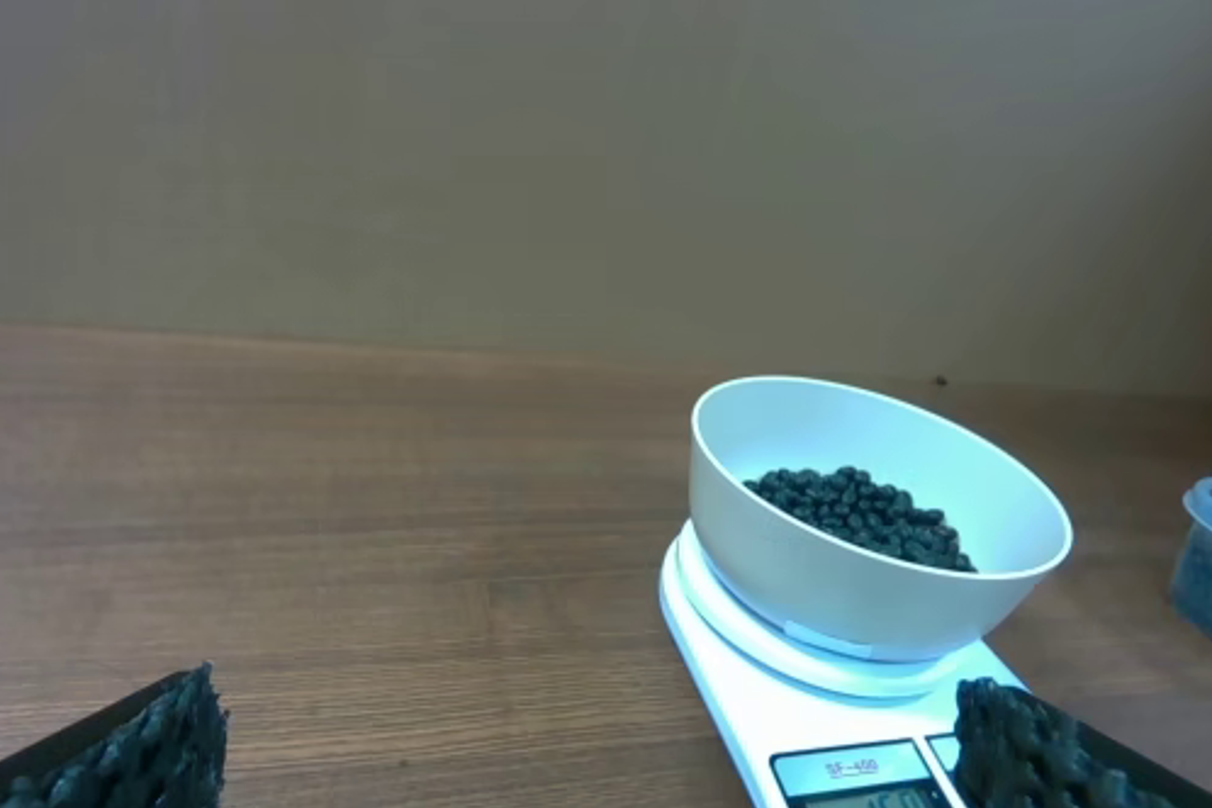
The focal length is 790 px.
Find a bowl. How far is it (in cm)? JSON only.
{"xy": [804, 573], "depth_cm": 29.7}
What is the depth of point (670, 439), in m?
0.557
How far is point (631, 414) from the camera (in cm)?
57.8
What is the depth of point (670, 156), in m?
0.594
